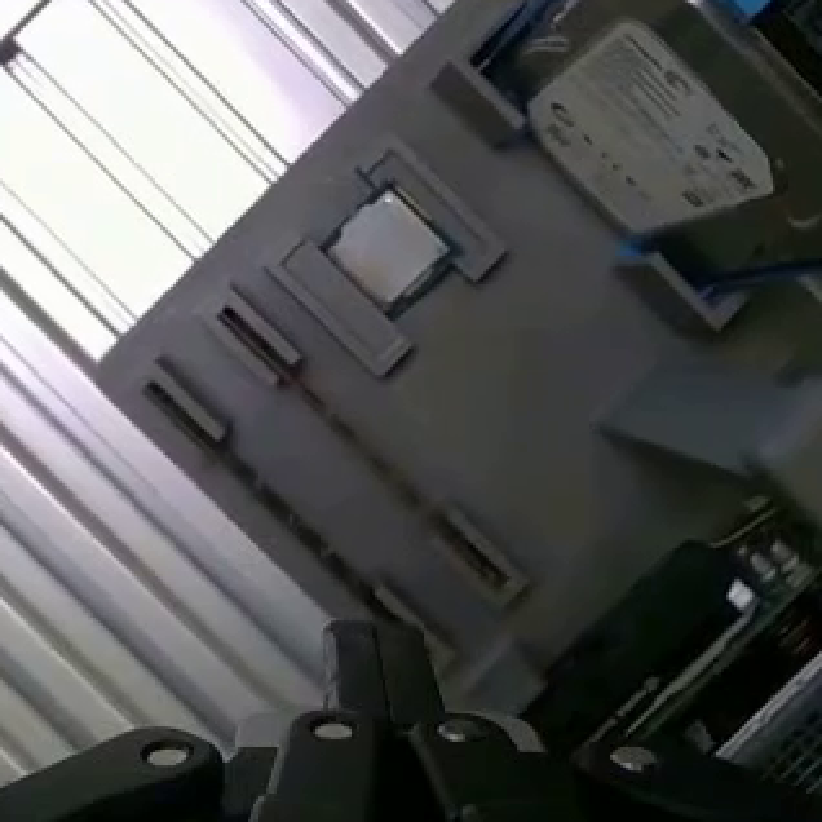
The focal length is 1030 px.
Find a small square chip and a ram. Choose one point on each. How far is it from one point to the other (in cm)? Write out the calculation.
Small square chip: pixel (378, 249), depth ≈ 35.7 cm
Ram: pixel (732, 600), depth ≈ 29.9 cm
Difference across the image ≈ 14.8 cm
Depth difference = 35.7 - 29.9 = 5.8 cm
Straight-line distance = √(difference across the image² + depth difference²) = √(14.8² + 5.8²) = 15.9 cm
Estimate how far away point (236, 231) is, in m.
0.363
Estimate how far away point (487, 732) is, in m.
0.114
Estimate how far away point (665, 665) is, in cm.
29.9
